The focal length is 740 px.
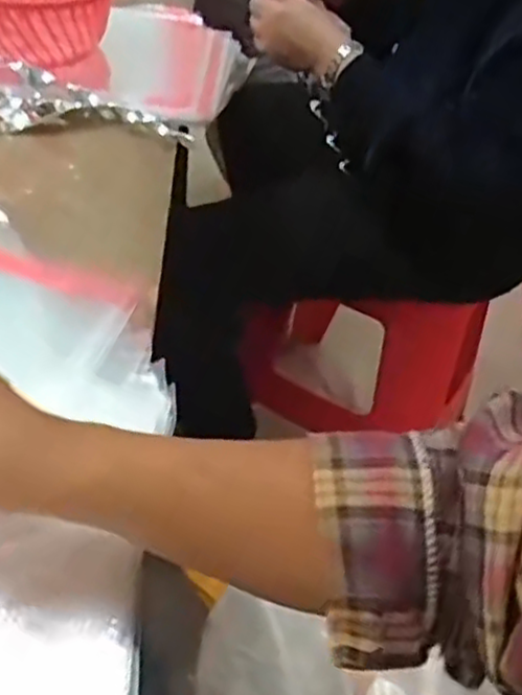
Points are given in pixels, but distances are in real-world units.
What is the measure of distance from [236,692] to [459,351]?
63.3 cm

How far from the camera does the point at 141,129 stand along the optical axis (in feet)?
2.243

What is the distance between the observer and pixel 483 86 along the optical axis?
980mm

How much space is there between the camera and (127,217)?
58.6cm

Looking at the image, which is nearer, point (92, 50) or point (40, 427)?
point (40, 427)

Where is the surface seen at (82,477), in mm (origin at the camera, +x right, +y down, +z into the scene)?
(-75, 54, 315)

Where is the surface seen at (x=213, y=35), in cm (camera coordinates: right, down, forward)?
(-5.6, -37.5, 86.6)

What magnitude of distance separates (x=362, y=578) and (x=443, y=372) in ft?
2.709

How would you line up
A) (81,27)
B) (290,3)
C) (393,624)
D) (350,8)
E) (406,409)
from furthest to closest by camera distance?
(406,409)
(350,8)
(290,3)
(81,27)
(393,624)

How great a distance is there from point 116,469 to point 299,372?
128.8 cm

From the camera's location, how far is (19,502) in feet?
1.028

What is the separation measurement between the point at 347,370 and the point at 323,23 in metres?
0.772

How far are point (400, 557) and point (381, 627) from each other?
29mm

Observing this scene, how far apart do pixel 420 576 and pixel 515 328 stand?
1.475 meters

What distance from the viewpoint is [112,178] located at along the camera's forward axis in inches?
24.86

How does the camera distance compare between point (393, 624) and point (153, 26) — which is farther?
point (153, 26)

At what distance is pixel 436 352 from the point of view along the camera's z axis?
41.91 inches

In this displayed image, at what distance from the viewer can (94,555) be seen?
14.56 inches

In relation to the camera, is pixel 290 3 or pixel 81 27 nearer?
pixel 81 27

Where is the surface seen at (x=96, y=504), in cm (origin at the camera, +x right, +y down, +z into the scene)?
(-6.8, 6.5, 31.6)

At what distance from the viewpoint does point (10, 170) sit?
2.040ft

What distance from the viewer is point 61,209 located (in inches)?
23.31

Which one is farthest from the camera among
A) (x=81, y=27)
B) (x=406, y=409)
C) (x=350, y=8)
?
(x=406, y=409)
